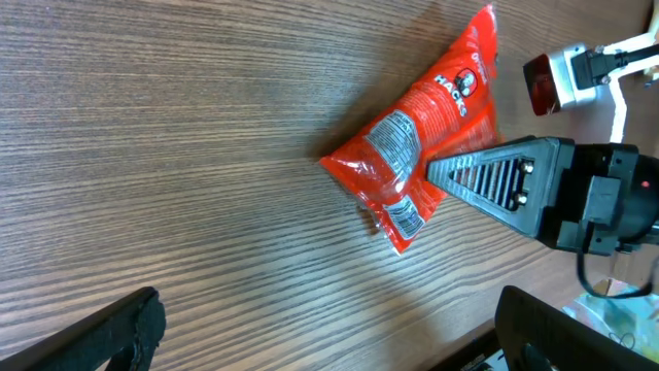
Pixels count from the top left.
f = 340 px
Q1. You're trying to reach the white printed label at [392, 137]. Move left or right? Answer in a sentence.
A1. I'm going with right.

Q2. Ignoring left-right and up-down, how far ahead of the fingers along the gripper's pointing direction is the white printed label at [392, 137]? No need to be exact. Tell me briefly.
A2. 138mm along the approach axis.

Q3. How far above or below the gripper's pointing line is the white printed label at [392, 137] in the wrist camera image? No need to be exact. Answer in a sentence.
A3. Move 5mm up.

